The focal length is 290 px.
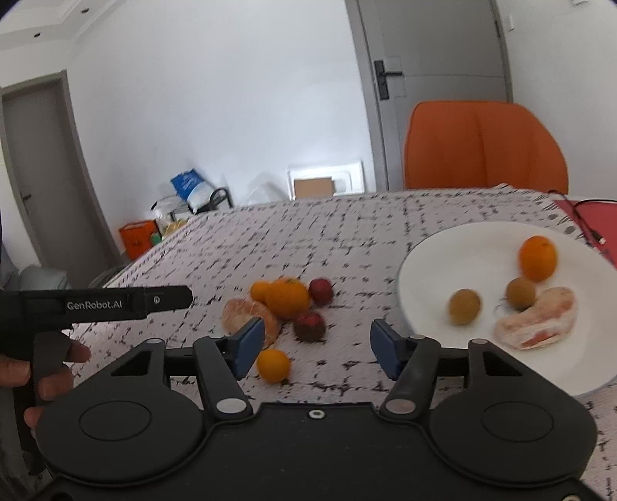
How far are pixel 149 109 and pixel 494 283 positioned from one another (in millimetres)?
2370

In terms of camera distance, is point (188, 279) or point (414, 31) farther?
point (414, 31)

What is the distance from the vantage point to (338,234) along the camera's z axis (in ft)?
1.225

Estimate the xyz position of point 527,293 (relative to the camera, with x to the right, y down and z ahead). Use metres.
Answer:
(0.165, 0.031, 0.180)

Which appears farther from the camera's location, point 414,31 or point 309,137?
point 309,137

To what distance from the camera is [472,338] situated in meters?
0.181

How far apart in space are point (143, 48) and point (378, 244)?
237.1cm

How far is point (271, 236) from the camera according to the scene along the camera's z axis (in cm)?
40.6

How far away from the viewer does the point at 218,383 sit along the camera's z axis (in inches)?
2.54

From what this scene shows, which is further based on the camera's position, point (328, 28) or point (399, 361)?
point (328, 28)

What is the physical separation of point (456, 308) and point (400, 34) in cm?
163.7

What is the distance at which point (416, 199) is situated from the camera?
435 mm

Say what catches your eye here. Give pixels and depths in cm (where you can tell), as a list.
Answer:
- white plate (443,262): 23.9 cm
- small orange (273,365): 18.5 cm
- peeled citrus (246,317)

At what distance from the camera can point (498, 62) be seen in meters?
1.109

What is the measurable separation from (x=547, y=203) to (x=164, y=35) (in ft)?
7.667

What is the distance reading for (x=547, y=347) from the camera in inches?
5.90

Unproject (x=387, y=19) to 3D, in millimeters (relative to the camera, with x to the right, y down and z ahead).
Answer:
(389, -1294, 1153)

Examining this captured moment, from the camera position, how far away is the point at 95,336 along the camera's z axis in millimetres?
261
